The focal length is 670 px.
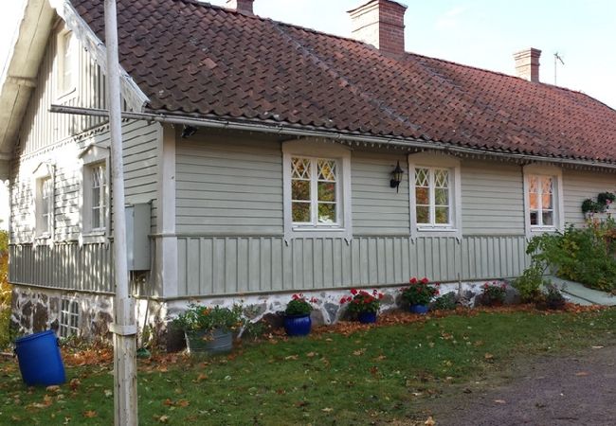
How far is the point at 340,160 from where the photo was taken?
11742 mm

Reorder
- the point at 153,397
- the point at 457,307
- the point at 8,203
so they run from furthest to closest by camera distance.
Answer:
the point at 8,203, the point at 457,307, the point at 153,397

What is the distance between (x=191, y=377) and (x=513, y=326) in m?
5.75

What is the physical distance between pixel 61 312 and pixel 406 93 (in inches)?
329

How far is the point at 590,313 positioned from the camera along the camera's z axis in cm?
1248

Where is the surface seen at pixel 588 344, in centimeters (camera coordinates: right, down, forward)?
(425, 198, 1008)

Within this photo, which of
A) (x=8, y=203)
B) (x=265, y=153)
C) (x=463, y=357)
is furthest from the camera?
(x=8, y=203)

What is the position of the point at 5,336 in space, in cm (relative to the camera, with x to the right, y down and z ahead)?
(-716, 292, 1576)

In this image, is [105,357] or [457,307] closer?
[105,357]

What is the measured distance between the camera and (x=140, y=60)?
10430mm

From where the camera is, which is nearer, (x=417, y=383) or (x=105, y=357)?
(x=417, y=383)

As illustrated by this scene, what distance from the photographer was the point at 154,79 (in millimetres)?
9914

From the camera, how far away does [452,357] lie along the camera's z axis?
29.6 feet

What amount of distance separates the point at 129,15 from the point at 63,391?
279 inches

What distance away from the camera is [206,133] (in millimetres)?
10148

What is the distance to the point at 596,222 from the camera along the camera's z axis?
16.0m

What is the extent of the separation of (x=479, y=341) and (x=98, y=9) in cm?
839

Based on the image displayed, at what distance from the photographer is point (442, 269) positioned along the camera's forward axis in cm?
1309

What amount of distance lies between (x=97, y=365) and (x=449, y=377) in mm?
4715

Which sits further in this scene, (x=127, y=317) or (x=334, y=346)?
(x=334, y=346)

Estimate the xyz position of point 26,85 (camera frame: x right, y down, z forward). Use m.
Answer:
(-6.17, -2.79, 14.59)

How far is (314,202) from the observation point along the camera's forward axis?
11.4 meters

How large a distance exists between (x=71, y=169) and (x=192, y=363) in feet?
18.1
